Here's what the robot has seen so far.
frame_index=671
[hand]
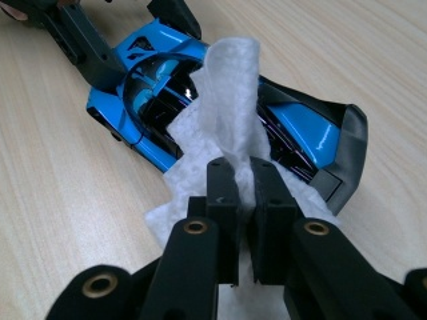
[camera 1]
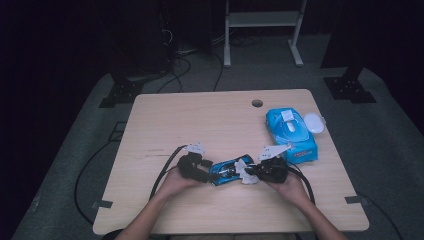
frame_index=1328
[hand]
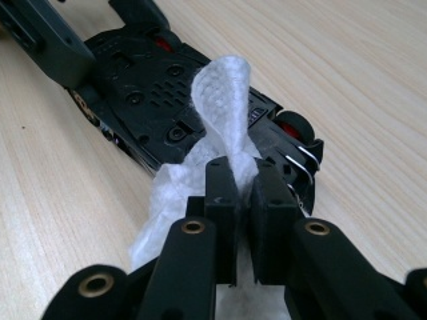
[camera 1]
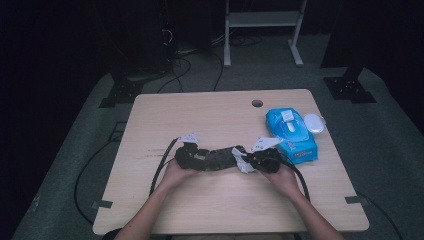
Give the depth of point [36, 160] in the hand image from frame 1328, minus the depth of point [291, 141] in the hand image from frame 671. 3.6 centimeters
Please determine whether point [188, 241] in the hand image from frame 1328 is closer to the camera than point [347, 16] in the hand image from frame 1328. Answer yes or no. yes
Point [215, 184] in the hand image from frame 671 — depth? 8.4 centimeters
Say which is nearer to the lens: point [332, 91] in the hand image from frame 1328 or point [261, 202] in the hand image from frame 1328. point [261, 202] in the hand image from frame 1328
